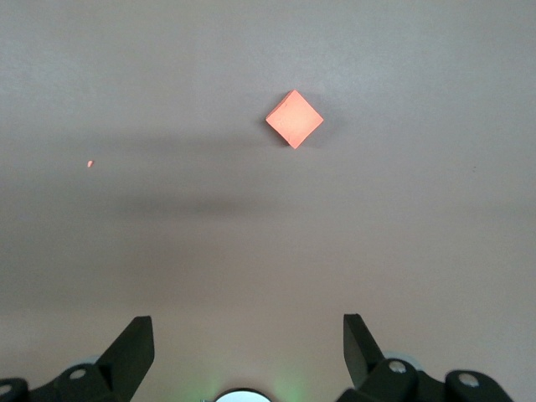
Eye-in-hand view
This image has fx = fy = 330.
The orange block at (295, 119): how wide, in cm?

5.8

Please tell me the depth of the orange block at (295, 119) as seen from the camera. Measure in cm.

46.6

